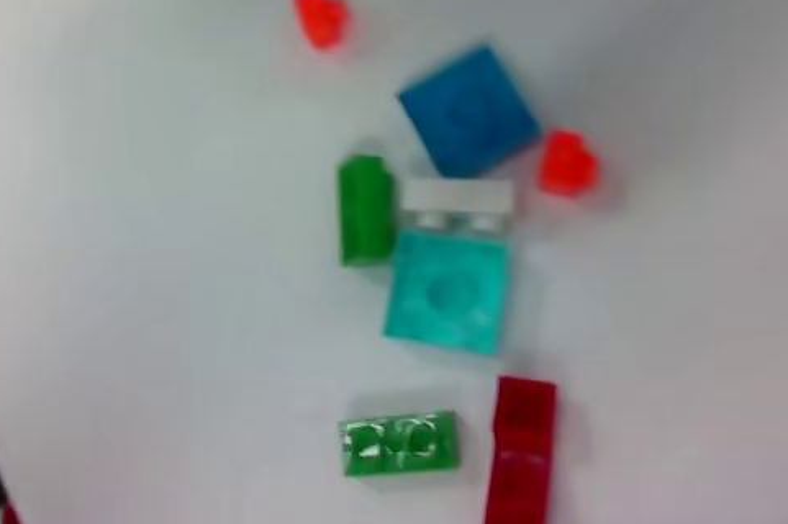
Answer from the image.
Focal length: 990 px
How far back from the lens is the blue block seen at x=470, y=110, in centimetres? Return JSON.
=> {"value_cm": 29.6}
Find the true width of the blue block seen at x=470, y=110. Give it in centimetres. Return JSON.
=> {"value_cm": 3.2}
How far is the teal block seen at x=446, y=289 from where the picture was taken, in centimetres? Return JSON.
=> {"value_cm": 28.3}
